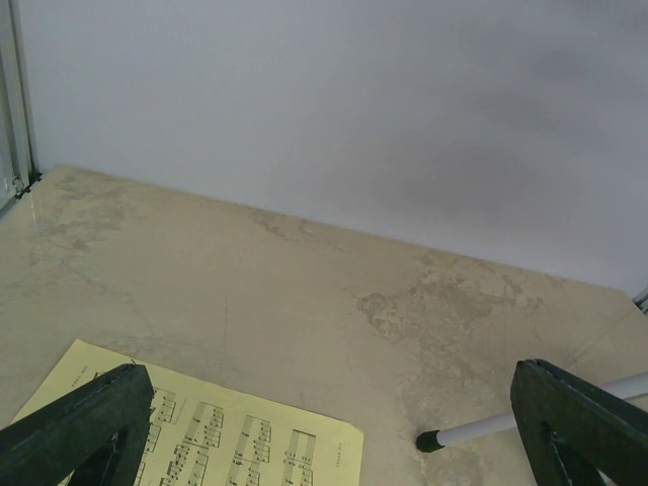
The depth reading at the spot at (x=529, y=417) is 8.7 cm.
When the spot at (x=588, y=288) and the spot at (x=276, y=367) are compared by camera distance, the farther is the spot at (x=588, y=288).
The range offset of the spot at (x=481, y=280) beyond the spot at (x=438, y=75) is 16.9 cm.
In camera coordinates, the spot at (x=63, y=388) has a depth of 34.2 cm.
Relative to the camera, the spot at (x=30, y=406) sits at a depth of 32.4 cm.
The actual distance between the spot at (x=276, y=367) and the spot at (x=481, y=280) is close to 42.8 cm.
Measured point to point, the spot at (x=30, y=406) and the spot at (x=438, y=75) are 57.3 cm apart.
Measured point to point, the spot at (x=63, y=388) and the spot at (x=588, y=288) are 90.6 cm apart.
